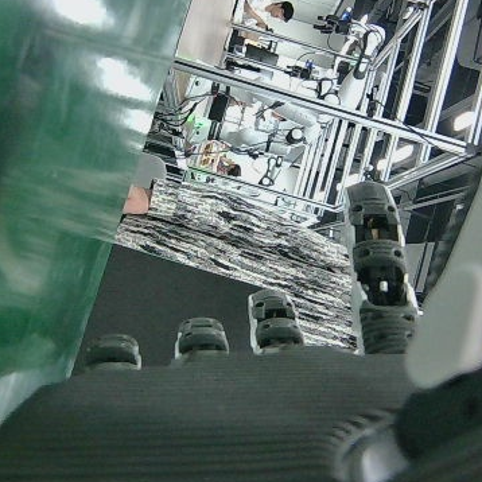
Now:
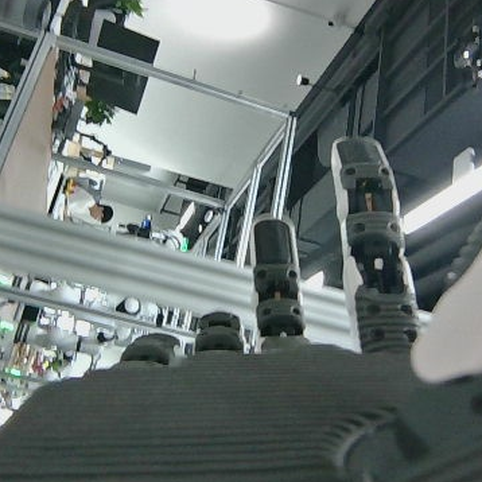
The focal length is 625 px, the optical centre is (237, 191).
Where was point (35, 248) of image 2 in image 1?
out of view
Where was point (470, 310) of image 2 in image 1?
on the gripper
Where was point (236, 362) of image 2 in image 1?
on the gripper
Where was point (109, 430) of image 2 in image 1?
on the gripper
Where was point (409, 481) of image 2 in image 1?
on the gripper
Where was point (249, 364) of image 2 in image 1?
on the gripper
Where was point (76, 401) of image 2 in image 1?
on the gripper
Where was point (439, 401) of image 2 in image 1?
on the gripper
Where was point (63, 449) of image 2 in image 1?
on the gripper
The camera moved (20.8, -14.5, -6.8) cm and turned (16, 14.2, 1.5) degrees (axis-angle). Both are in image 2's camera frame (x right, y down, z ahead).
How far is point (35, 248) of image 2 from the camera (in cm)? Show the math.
Same point in image 1: out of view, so can't triangulate
Depth ≈ 64.3 cm
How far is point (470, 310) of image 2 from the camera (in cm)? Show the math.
Same point in image 1: it moves with the camera, so can't triangulate
Depth ≈ 9.2 cm
